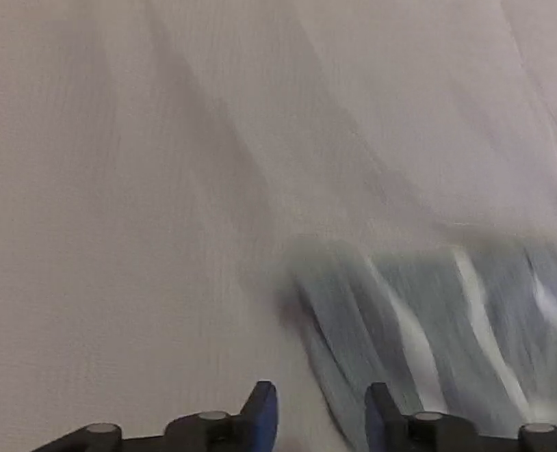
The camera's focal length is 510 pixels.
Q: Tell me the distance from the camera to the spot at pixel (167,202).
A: about 21 centimetres
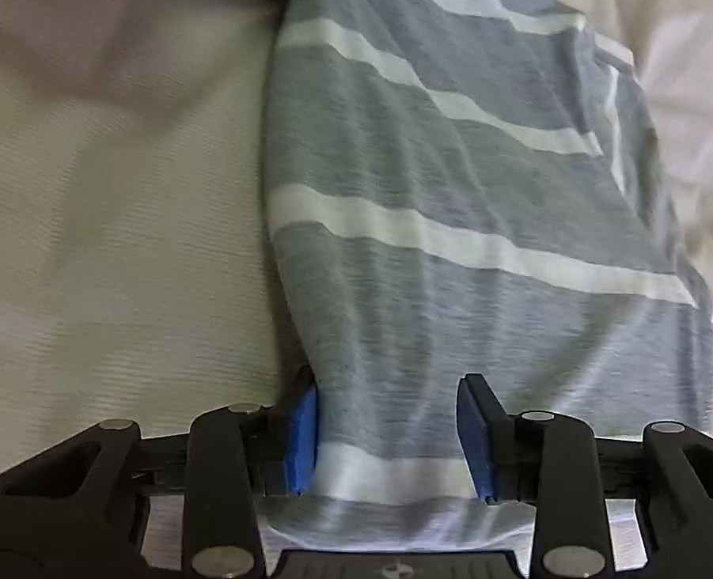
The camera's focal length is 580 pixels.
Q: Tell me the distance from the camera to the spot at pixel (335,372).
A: about 15 centimetres
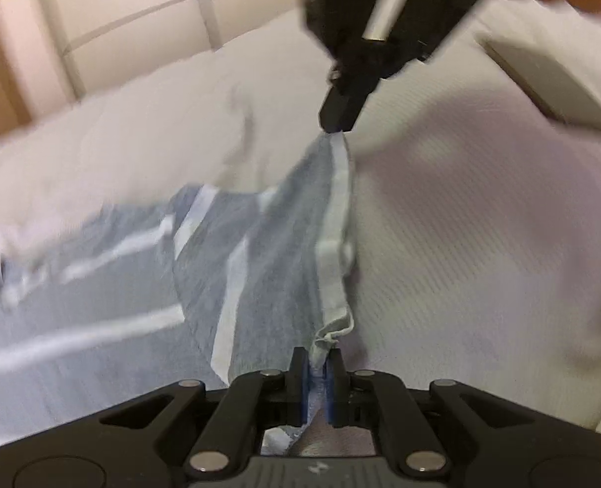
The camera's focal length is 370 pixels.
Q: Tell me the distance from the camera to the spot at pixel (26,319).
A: about 24 centimetres
